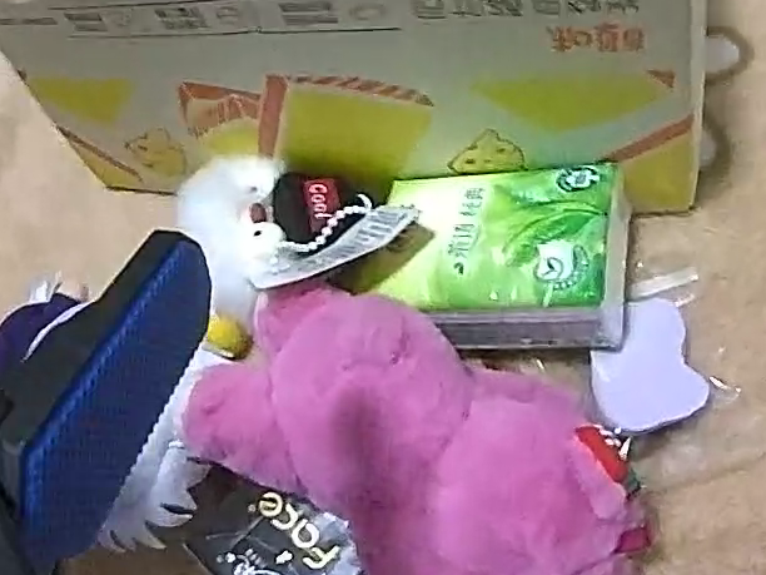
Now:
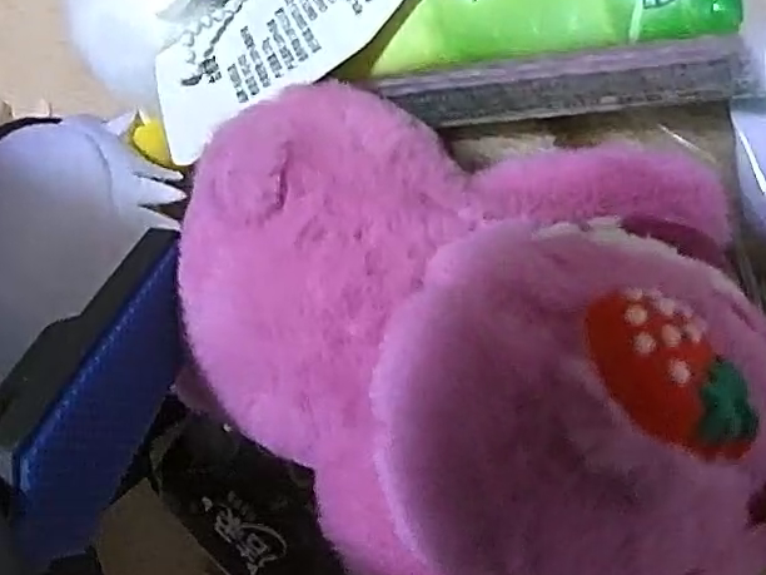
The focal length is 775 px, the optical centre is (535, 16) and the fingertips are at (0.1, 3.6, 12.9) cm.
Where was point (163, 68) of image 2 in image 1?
[249, 287]
